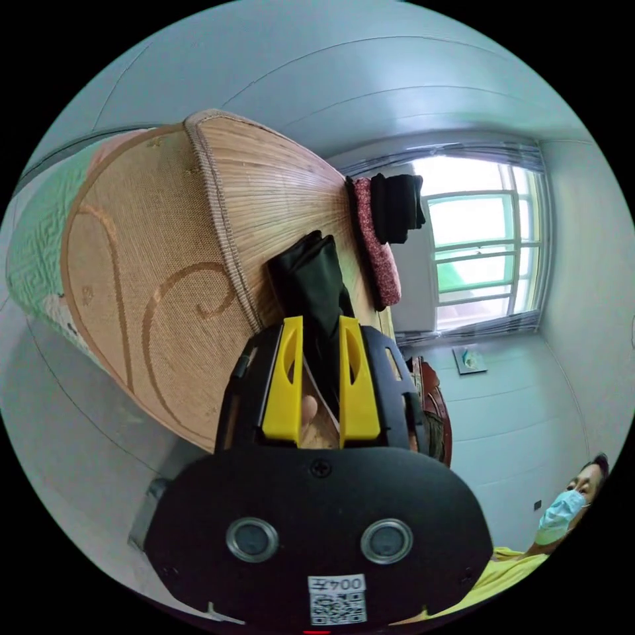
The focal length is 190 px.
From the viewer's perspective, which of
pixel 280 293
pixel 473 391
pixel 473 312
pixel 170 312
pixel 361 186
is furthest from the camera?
pixel 473 312

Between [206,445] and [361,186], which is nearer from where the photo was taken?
[206,445]

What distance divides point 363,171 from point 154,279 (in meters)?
2.821

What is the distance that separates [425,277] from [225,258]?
3.128m

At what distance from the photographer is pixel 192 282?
0.485ft

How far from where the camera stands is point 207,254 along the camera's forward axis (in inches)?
5.71

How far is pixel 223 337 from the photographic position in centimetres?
18.2

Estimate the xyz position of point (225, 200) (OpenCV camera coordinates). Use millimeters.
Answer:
(-81, -106, 128)

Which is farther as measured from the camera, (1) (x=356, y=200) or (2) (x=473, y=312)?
(2) (x=473, y=312)

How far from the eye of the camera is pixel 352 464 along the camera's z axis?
0.153 feet

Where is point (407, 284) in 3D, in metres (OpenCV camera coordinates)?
(1.428, -0.639, 2.775)

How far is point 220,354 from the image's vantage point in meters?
0.186

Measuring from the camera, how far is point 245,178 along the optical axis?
0.144m

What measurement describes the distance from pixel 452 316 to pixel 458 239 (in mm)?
1423

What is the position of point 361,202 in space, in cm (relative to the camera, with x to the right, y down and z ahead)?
(18.4, -52.8, 69.9)

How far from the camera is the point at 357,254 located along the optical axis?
0.789 metres

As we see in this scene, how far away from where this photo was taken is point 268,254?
0.201m

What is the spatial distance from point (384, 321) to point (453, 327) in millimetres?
2575

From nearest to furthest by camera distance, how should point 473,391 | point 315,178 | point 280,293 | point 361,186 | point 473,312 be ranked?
point 280,293
point 315,178
point 361,186
point 473,391
point 473,312

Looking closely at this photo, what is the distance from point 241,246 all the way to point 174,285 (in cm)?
7.4

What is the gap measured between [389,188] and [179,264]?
2.700 ft

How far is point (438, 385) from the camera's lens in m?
2.536

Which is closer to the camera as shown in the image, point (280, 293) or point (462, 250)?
point (280, 293)
